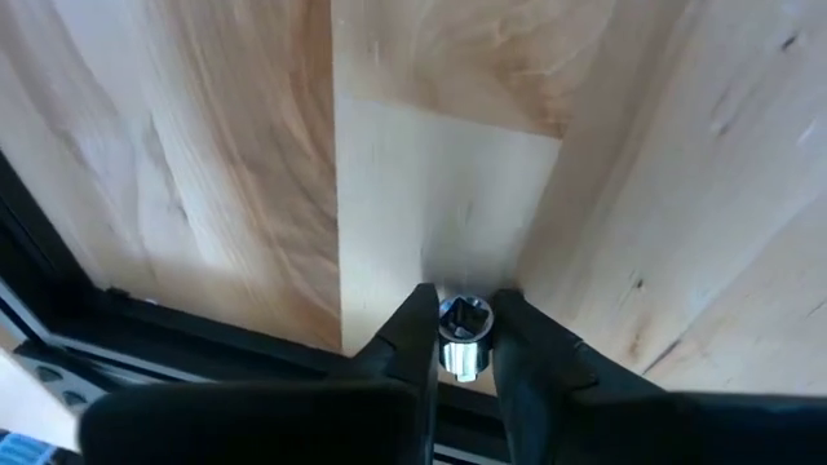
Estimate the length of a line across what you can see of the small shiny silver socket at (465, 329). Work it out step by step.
True size ≈ 2.0 cm
Endpoints: (462, 381), (468, 296)
Size in the image = √((468 - 462)² + (381 - 296)²) = 85 px
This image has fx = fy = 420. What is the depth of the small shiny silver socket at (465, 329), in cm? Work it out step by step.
Distance from the camera = focal length × true size / size in the image = 420 × 2.0 / 85 = 9.9 cm
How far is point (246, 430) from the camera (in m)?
0.036
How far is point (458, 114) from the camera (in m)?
0.075
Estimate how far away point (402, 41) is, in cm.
6.9
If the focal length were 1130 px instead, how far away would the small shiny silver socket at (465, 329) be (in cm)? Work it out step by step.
Distance from the camera = focal length × true size / size in the image = 1130 × 2.0 / 85 = 26.6 cm
